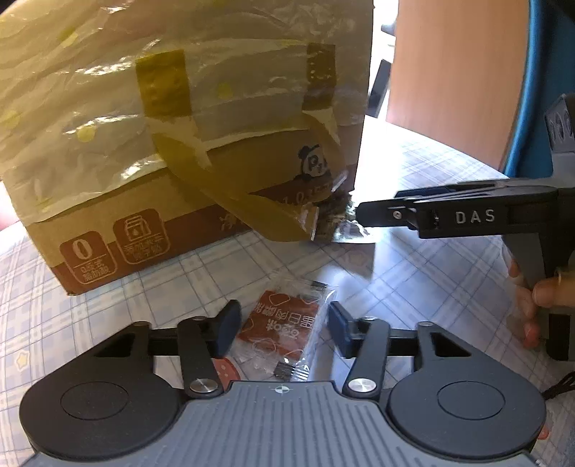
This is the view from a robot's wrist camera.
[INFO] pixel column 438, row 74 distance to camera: 396 mm
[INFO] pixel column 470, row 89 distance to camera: 355 mm
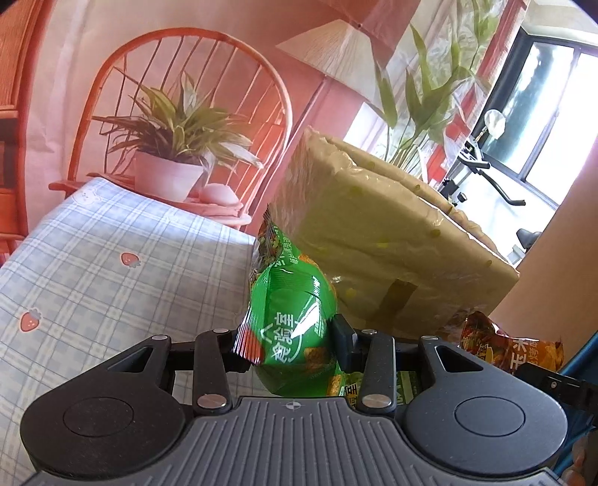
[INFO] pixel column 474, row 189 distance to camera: 1393 mm
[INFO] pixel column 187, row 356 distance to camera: 92 mm
